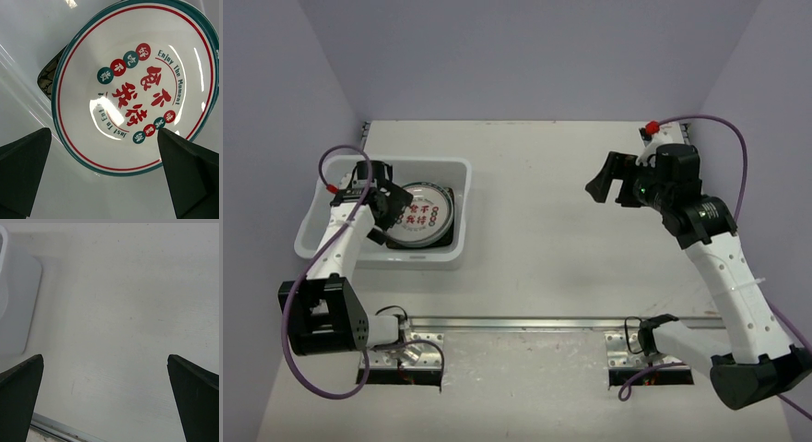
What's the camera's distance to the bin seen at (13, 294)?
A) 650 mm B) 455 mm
B
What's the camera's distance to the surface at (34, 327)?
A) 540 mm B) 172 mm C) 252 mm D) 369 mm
A
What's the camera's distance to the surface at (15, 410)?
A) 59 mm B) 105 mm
B
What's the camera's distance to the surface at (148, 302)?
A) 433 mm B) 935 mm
A
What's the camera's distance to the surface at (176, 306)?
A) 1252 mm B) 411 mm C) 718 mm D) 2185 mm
B
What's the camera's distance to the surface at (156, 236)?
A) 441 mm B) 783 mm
A
